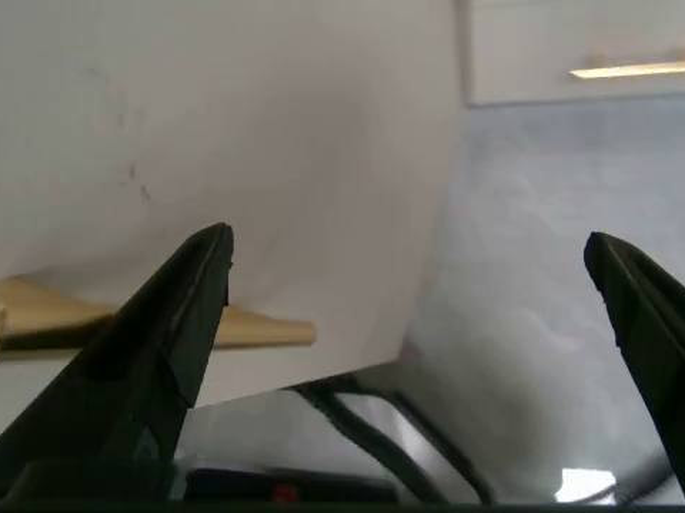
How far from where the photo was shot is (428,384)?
774 mm

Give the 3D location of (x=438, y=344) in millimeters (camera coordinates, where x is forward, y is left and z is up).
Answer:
(774, -162, -147)

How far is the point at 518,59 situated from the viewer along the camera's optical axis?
1.894 ft

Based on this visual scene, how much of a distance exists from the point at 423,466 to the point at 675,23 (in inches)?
22.75

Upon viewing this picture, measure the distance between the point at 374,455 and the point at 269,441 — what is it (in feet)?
0.414

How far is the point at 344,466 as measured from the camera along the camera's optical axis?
537 mm

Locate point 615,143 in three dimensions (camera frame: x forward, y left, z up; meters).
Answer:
(0.732, -0.448, 0.187)

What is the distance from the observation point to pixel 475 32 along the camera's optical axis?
1.753ft

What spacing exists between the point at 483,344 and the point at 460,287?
10.1 centimetres

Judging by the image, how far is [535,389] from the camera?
734 mm

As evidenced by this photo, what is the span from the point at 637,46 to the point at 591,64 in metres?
0.054

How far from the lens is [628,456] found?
68.8 cm

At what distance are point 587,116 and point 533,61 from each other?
234mm

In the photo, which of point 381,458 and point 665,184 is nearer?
point 381,458

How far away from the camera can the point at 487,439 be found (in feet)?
2.466

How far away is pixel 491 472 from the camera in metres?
0.741

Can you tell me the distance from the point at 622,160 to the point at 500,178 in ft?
0.644

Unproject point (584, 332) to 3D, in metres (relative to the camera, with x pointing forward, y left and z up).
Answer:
(0.719, -0.386, -0.122)

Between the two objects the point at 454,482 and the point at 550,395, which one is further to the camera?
the point at 550,395

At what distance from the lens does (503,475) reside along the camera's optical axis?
2.433 feet

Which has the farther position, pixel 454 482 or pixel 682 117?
pixel 682 117
